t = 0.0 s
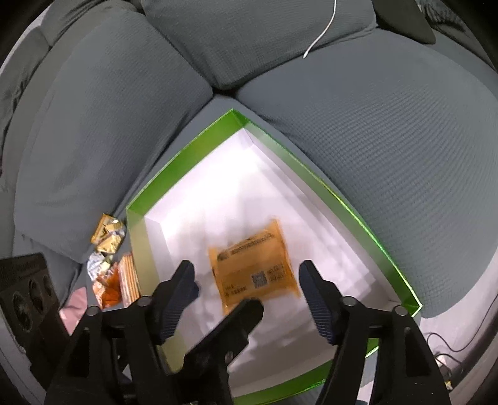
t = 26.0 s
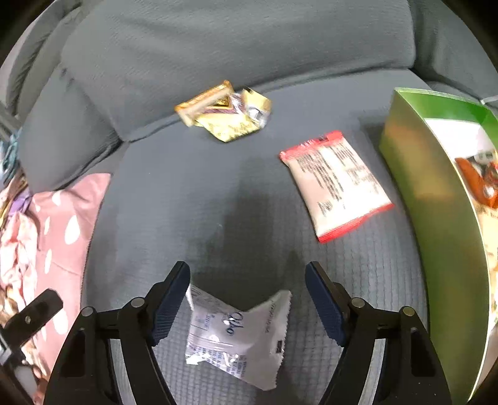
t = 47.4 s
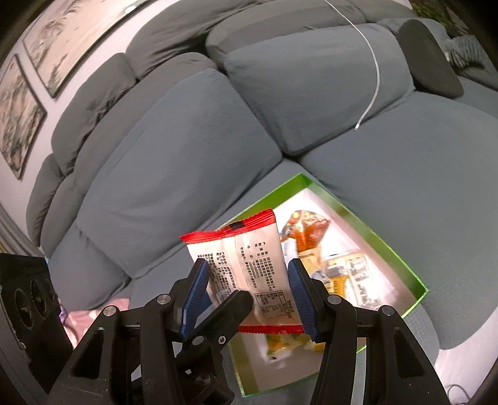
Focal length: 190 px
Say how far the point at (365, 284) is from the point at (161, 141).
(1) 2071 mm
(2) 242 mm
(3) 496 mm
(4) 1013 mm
(3) 496 mm

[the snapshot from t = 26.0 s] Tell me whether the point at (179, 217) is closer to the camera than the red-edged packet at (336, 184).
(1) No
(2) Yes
(1) No

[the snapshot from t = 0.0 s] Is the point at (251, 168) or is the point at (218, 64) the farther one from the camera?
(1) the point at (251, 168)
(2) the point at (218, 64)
(2) the point at (218, 64)

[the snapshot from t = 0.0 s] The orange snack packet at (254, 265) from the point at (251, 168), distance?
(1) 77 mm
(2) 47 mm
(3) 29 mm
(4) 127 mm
(4) 127 mm

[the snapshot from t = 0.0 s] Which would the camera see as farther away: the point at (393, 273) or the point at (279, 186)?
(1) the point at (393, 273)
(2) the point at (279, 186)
(2) the point at (279, 186)

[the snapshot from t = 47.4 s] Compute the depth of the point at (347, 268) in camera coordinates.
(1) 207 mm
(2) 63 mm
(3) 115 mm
(1) 207 mm

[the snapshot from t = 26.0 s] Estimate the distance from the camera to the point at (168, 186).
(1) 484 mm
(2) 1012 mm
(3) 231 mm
(3) 231 mm

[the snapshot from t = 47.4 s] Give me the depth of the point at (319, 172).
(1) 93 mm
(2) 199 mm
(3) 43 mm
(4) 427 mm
(4) 427 mm

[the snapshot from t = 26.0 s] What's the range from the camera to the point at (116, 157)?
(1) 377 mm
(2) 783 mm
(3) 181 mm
(1) 377 mm

